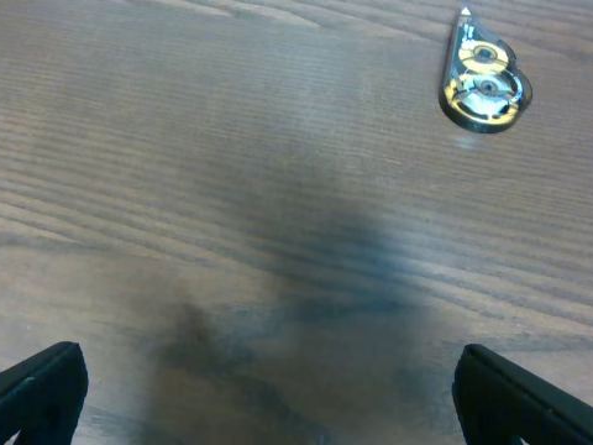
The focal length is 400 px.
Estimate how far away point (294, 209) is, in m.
0.203
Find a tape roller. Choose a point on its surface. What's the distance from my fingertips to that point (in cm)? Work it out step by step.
Where the fingertips would meet: pixel (263, 365), depth ≈ 9.5 cm
Tape roller: pixel (484, 88), depth ≈ 22.5 cm
Ahead = object depth - fingertip depth = 22.5 - 9.5 = 13.0 cm
Right of the fingertips ≈ 12.4 cm
Down from the fingertips ≈ -11.0 cm
Total distance = √(ahead² + right² + down²) = √(13.0² + 12.4² + (-11.0)²) = 21.1 cm
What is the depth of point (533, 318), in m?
0.178
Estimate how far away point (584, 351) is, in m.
0.171
